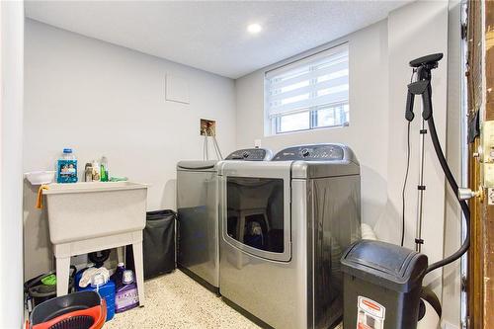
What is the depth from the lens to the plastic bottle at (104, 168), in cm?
215.4
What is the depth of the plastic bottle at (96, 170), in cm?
210.9
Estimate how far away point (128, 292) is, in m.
1.823
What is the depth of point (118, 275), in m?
1.945
